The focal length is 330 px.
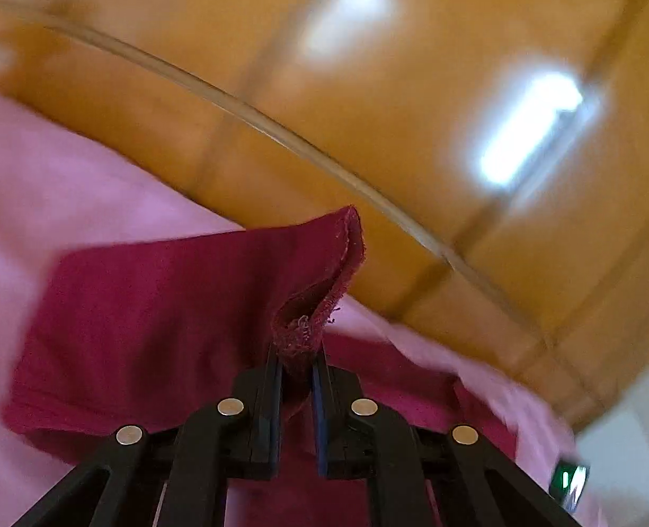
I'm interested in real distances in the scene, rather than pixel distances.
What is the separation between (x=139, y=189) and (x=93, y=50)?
236 millimetres

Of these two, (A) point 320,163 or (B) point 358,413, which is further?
(A) point 320,163

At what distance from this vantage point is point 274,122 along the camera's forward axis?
385mm

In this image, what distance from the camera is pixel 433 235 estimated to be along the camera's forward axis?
19.19 inches

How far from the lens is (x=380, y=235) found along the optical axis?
486 mm

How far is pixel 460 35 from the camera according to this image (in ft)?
1.018

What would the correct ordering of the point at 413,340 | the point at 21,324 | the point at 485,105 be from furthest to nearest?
the point at 413,340, the point at 485,105, the point at 21,324

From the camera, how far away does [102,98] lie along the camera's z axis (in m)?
0.338

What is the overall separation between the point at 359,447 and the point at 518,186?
0.497 metres

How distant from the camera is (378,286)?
21.27 inches

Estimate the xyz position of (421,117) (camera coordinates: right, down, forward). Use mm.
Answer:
(129, -188, 381)

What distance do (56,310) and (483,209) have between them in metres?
0.537

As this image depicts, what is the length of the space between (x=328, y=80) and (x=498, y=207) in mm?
316

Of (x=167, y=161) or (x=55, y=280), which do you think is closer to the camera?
(x=55, y=280)

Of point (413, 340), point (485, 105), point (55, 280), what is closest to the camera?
point (55, 280)

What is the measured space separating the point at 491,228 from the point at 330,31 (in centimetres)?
37.5

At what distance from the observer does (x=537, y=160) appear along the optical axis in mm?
405

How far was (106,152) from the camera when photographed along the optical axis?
0.338m

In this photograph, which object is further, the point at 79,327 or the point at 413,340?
the point at 413,340

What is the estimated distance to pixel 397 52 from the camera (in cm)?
33.1

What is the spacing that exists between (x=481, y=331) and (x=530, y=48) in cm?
52.3

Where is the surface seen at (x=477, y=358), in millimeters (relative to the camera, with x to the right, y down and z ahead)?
(343, 208, 648)

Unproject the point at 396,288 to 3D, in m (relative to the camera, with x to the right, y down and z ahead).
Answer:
(0.121, 0.042, 0.544)
